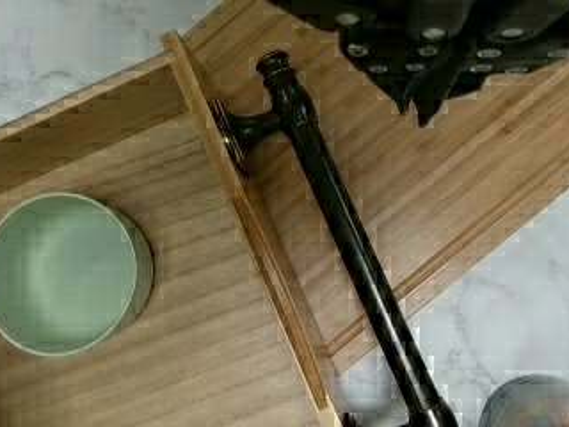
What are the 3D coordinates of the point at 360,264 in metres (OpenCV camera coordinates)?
(0.049, 0.033, 0.353)

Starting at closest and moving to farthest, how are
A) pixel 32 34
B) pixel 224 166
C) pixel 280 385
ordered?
pixel 224 166 → pixel 280 385 → pixel 32 34

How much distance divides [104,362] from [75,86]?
0.23m

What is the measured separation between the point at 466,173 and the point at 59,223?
0.32 m

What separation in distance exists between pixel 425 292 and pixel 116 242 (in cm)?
24.2

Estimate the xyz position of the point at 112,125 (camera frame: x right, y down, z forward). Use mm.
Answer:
(-125, -64, 406)

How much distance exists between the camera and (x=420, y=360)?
34.6 cm

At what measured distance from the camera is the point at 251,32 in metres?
0.45

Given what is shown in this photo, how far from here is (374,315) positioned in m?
0.35

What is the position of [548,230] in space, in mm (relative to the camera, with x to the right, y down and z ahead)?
(207, 13, 423)

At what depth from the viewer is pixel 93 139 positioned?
415 millimetres

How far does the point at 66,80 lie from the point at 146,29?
82 millimetres

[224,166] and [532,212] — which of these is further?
[532,212]

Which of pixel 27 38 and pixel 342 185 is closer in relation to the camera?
pixel 342 185

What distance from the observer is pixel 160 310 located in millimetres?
423

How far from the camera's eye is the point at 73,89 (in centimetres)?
47.9

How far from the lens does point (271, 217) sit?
16.74 inches

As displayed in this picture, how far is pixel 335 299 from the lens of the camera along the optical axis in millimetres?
425

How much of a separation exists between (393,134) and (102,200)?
0.767 feet

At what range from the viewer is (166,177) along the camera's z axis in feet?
1.41

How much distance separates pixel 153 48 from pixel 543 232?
35.4cm

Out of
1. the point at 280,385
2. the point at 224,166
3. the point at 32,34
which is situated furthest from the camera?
the point at 32,34

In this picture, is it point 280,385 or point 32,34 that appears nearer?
point 280,385
